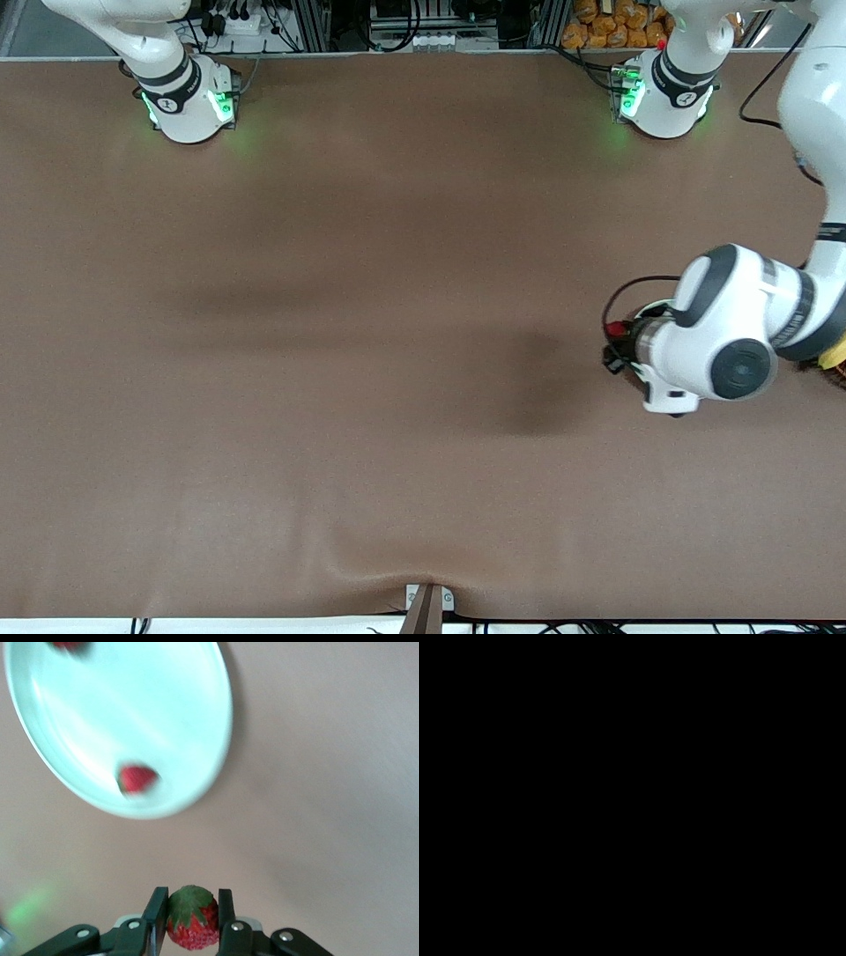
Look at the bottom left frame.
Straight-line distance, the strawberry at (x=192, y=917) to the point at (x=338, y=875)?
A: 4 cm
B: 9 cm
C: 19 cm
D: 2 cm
C
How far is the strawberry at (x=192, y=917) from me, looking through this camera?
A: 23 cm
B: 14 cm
B
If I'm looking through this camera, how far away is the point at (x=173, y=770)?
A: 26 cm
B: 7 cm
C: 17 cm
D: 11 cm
A
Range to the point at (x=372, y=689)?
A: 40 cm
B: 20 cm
B
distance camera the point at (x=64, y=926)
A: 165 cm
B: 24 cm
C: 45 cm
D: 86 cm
C
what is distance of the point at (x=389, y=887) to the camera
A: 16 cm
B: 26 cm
B
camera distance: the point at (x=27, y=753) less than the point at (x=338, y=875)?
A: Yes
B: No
B
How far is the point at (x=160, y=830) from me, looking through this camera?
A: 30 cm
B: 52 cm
A
